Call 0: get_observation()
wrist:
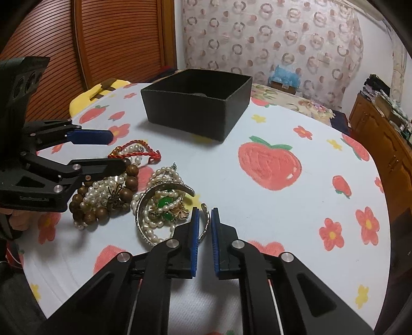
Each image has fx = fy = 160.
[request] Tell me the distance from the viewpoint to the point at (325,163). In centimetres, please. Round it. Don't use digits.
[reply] Seventeen centimetres.
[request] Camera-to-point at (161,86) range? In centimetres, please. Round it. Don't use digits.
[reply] Twenty-two centimetres.
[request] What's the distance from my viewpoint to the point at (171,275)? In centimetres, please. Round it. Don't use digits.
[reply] Six centimetres.
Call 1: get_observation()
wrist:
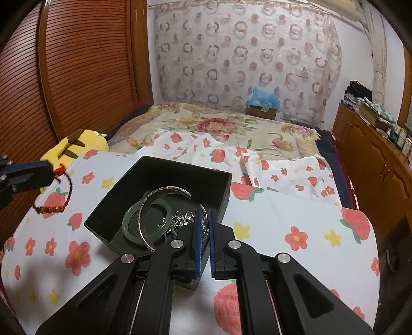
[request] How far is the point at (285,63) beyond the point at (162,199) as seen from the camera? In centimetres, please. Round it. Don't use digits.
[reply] One hundred eight centimetres.
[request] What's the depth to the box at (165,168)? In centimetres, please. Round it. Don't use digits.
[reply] Twenty-one centimetres.
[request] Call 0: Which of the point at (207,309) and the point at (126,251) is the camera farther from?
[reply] The point at (126,251).
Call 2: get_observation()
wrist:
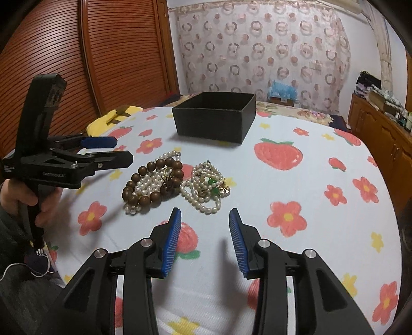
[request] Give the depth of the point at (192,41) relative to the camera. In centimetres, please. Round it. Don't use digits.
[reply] One hundred sixty-five centimetres.
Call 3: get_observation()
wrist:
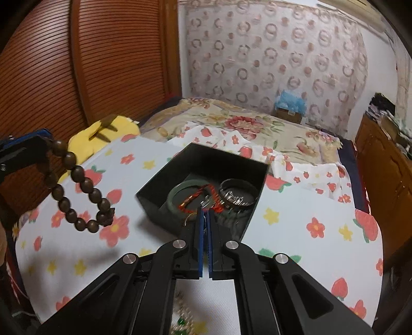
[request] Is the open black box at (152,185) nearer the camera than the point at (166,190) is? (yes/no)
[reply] Yes.
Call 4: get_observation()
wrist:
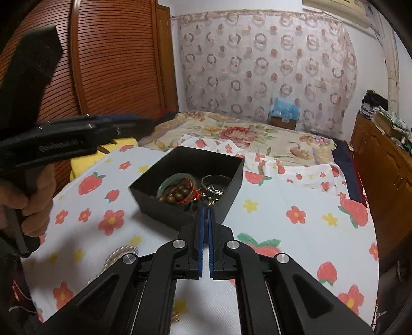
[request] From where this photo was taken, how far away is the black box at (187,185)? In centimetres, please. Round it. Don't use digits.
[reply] Twenty-five centimetres.
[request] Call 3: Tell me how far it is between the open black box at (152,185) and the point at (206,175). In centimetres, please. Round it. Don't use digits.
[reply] Ten centimetres.
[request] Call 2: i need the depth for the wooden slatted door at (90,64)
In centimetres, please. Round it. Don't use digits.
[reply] Fifty-eight centimetres.
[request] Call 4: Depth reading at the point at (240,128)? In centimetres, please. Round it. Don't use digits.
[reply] One hundred nineteen centimetres.
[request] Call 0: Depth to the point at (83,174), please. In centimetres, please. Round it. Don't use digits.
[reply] Ten centimetres.
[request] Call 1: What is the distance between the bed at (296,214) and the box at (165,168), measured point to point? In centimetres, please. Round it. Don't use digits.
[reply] Twenty centimetres.
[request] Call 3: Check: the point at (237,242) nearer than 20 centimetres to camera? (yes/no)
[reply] Yes.
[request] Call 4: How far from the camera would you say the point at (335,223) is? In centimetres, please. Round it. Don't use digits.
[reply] Eighteen centimetres.
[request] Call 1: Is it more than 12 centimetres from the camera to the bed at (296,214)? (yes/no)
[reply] Yes.
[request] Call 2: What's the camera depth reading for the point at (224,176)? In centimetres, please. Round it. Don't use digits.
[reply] Twenty centimetres.
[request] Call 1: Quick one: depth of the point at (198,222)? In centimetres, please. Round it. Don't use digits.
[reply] Ten centimetres.
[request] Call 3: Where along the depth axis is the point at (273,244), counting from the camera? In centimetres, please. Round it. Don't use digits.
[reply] Eighteen centimetres.
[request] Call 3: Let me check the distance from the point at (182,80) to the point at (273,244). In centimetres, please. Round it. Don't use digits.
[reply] Two hundred thirty-seven centimetres.
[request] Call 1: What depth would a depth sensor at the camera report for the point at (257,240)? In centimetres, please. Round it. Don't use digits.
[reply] Eighteen centimetres.
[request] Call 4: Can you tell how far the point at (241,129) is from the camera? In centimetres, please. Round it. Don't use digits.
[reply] One hundred seventeen centimetres.
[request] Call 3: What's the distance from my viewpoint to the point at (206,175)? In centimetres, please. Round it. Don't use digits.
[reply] Twenty-six centimetres.
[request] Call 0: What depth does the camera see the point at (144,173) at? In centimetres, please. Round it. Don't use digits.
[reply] Seventeen centimetres.
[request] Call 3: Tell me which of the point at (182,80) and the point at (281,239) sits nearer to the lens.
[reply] The point at (281,239).
